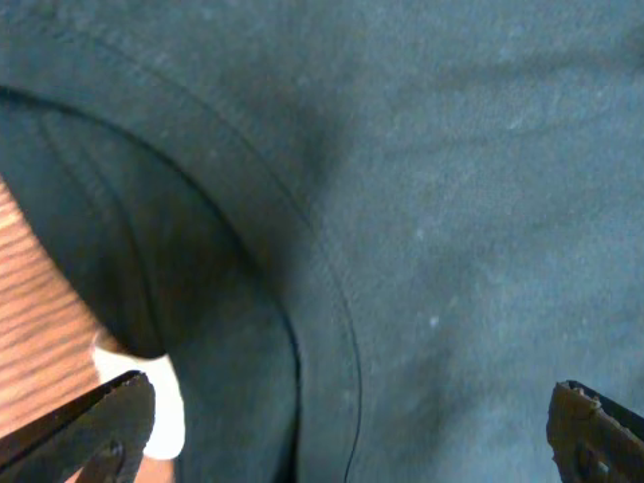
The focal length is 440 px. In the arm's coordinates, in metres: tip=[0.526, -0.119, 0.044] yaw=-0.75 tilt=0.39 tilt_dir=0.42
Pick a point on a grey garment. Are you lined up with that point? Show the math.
Grey garment: at (485, 168)
Where the gripper would land: (327, 331)
Offset right in the picture: about 0.052 m
Offset up in the picture: about 0.054 m
Picture right, in the arm's axes = (cos(yaw), sin(yaw)) = (cos(-0.75), sin(-0.75)) = (0.732, -0.682)
Picture up, in the arm's axes = (-sin(yaw), cos(yaw)) = (0.682, 0.732)
Move = offset right * picture right + offset up * picture up = 0.052 * (0.732, -0.682) + 0.054 * (0.682, 0.732) = (0.075, 0.004) m
Goal = tip + move = (0.526, -0.119) + (0.075, 0.004) = (0.601, -0.115) m
Distance to move = sqrt(0.075^2 + 0.004^2) = 0.075 m
Lined up (within 0.02 m)? 0.075 >= 0.02, so no
